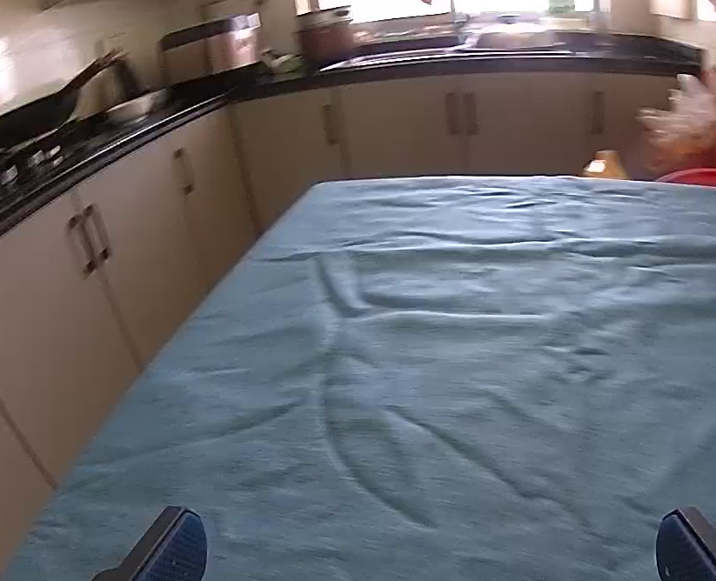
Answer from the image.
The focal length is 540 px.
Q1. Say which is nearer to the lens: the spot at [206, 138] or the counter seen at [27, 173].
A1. counter seen at [27, 173]

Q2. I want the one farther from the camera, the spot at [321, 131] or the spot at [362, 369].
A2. spot at [321, 131]

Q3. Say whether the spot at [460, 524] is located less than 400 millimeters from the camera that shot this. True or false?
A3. True.

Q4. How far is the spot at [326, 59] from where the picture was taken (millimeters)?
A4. 1836

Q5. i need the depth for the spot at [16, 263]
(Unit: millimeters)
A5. 873

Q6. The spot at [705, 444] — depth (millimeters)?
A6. 238

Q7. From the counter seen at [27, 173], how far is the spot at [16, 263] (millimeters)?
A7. 288

